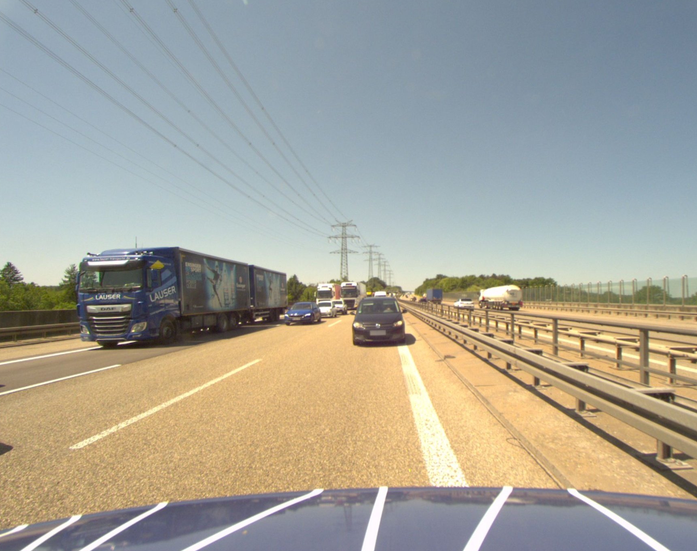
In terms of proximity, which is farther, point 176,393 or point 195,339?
point 195,339

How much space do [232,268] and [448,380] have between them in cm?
1662

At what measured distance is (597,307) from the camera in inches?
1539

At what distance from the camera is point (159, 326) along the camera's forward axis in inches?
568

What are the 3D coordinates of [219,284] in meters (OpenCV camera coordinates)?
(-6.52, 0.50, 19.51)

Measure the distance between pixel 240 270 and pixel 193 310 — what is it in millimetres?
5874

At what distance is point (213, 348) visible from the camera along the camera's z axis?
46.4 ft

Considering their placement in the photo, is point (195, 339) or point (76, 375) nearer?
point (76, 375)

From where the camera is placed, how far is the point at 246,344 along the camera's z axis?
49.0ft

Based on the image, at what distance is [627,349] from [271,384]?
680 cm

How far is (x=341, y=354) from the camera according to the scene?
435 inches

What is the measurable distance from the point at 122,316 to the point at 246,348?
14.3 ft

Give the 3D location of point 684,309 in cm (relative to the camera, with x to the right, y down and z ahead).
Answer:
(2684, 269, 2678)

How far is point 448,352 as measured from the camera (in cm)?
992

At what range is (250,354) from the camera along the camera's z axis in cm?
1190

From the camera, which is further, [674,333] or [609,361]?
[674,333]

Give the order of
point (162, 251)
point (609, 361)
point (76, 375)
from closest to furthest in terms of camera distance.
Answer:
point (609, 361) → point (76, 375) → point (162, 251)

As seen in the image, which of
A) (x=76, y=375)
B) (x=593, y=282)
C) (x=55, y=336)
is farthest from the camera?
(x=593, y=282)

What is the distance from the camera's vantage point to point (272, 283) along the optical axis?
28.0 m

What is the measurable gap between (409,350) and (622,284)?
114ft

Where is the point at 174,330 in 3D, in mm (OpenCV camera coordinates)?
(-6970, 2259, 15500)

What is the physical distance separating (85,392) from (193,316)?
9409 mm

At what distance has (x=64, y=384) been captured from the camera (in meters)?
8.81
